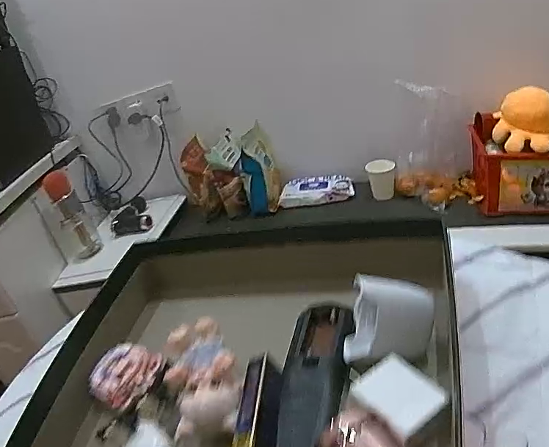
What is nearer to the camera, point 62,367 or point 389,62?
point 62,367

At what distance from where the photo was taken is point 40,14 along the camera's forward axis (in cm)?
114.9

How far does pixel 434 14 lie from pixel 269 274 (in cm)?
91.0

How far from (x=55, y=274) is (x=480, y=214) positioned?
3.689ft

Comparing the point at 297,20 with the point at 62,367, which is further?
the point at 297,20

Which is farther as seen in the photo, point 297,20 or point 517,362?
point 297,20

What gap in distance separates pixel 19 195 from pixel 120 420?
1.025m

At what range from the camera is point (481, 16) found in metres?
0.958

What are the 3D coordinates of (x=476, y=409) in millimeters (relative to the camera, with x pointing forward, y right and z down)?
(240, 124, 109)

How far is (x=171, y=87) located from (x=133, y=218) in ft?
1.253

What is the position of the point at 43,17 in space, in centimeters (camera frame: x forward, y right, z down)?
(115.5, -69.7, -67.0)

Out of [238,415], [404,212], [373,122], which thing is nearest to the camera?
[238,415]

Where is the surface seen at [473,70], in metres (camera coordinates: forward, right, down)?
(1.032, 0.478, -0.414)

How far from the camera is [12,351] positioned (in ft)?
3.601

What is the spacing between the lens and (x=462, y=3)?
95.6cm

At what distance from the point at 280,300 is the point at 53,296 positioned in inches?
39.64

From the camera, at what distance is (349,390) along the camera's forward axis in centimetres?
27.7

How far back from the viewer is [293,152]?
1256 mm

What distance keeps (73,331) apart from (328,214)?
86.3cm

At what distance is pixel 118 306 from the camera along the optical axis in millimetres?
382

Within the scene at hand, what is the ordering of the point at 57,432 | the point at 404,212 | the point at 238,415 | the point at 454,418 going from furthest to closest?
the point at 404,212, the point at 57,432, the point at 238,415, the point at 454,418

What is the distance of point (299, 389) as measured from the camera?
0.893 feet

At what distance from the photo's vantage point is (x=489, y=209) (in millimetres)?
984
